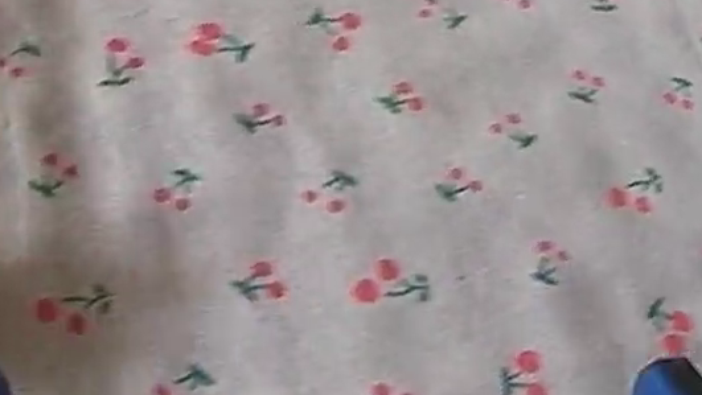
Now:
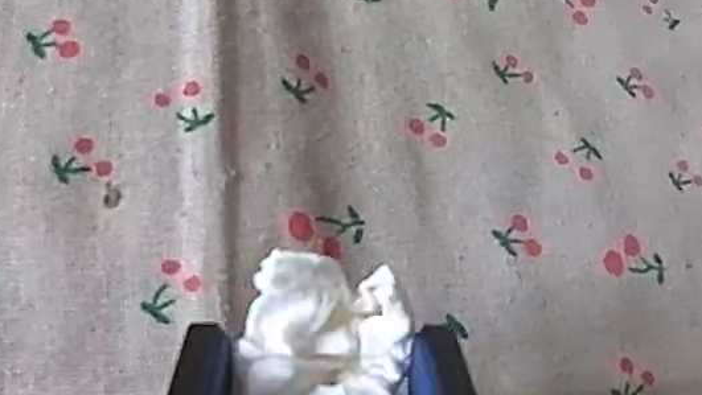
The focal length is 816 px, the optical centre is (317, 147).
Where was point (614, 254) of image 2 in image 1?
[366, 282]
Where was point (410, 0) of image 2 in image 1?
[158, 73]
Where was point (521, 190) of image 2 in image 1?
[264, 237]
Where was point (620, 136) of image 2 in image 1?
[381, 159]
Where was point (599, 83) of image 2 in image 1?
[359, 109]
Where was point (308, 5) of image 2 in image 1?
[60, 104]
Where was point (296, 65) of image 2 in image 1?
[44, 164]
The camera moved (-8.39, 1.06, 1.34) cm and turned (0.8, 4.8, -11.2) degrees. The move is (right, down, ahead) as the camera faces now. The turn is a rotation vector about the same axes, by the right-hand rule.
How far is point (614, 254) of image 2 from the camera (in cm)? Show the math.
Same point in image 1: (366, 282)
Lens distortion: too large to triangulate
Estimated depth ≈ 18.9 cm
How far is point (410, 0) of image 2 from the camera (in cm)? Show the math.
Same point in image 1: (158, 73)
Lens distortion: small
Without the rotation = (158, 73) rotated by (-0.8, -4.8, 11.2) degrees = (103, 46)
Disparity in x = 103 - 410 = -307 px
Pixels from centre = 103 - 317 = -214 px
Depth = (focal length × move right - pixels from centre × move ahead) / disparity = (816 × (-8.39) - (-214) × 1.34) / (-307) = (-6846.24 - (-286.76)) / (-307) = -6559.48 / (-307) = 21.4 cm
